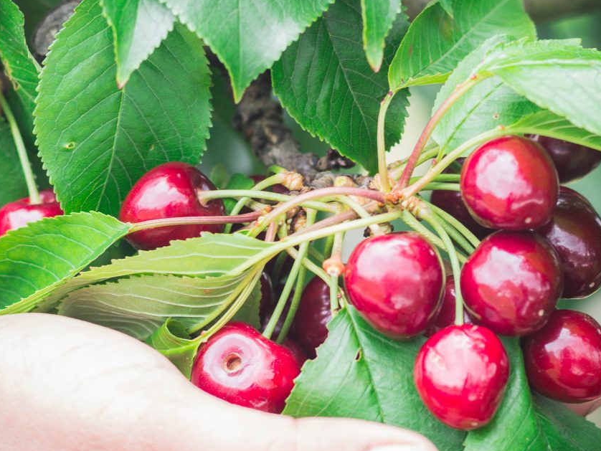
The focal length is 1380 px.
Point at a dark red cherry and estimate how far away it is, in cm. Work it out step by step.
Position in the image: (246, 368)
Opposite edges: (197, 354), (293, 383)
Apparent span = sqrt((293 - 197)**2 + (383 - 354)**2) = 100 px
Actual span ~ 2.4 cm
Distance = focal length * actual span / apparent span = 1380 * 2.4 / 100 = 33.1 cm
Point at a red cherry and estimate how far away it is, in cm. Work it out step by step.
Position in the image: (396, 283)
Opposite edges: (375, 235), (417, 331)
Apparent span = sqrt((417 - 375)**2 + (331 - 235)**2) = 105 px
Actual span ~ 2.4 cm
Distance = focal length * actual span / apparent span = 1380 * 2.4 / 105 = 31.5 cm
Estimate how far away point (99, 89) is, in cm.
34.1
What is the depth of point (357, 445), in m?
0.292
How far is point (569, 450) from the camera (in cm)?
32.3
